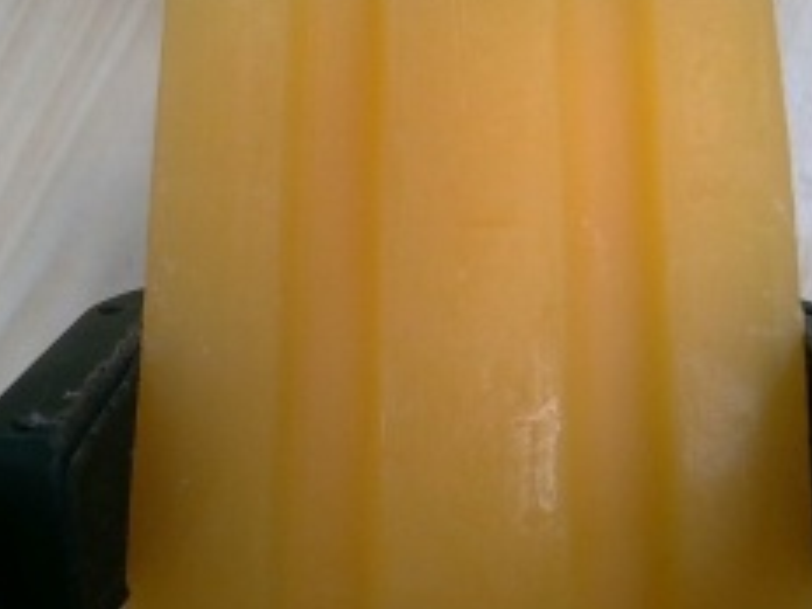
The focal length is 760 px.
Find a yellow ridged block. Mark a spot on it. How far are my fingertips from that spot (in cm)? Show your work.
Where the fingertips would meet: pixel (450, 334), depth ≈ 11.4 cm
Yellow ridged block: pixel (474, 502), depth ≈ 7.3 cm
Forward = object depth - fingertip depth = 7.3 - 11.4 = -4.1 cm
Right of the fingertips ≈ -0.1 cm
Down from the fingertips ≈ 1.4 cm
Total distance = sqrt(forward^2 + right^2 + down^2) = sqrt((-4.1)^2 + (-0.1)^2 + 1.4^2) = 4.3 cm
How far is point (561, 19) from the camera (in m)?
0.081
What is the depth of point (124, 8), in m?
0.178
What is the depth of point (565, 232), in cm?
7.8
